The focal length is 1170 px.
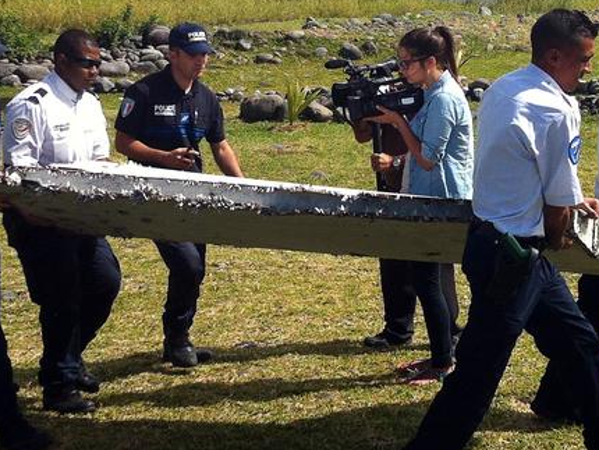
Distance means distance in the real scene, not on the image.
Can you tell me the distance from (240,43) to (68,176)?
1864 centimetres

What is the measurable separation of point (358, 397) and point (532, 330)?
4.94 ft

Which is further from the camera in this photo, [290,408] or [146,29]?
[146,29]

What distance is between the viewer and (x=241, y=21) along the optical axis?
26.0 meters

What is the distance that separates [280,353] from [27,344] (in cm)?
153

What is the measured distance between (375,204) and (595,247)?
86 cm

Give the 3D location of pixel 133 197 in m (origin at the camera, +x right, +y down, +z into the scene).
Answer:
(-0.60, -0.10, 4.26)

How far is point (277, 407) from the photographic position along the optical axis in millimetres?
5672

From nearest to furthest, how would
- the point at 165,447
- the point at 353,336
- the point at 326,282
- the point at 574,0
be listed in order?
the point at 165,447 → the point at 353,336 → the point at 326,282 → the point at 574,0

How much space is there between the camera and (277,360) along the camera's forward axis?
6462 millimetres

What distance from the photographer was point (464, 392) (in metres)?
4.19

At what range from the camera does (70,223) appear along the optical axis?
495cm

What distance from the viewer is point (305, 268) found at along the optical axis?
8496 millimetres

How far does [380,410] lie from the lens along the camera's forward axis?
5.56 metres

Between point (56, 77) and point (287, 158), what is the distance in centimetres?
787

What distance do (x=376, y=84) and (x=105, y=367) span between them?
7.06 ft

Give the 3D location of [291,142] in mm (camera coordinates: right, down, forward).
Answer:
(-93, -1000, 14225)

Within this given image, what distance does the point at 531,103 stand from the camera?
4.03 meters

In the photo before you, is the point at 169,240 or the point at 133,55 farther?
the point at 133,55

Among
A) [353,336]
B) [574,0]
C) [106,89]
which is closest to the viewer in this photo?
[353,336]

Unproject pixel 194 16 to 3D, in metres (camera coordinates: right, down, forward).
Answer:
(-2.33, -4.64, 26.02)

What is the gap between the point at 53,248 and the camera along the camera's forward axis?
528cm

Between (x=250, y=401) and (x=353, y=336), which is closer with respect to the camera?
(x=250, y=401)
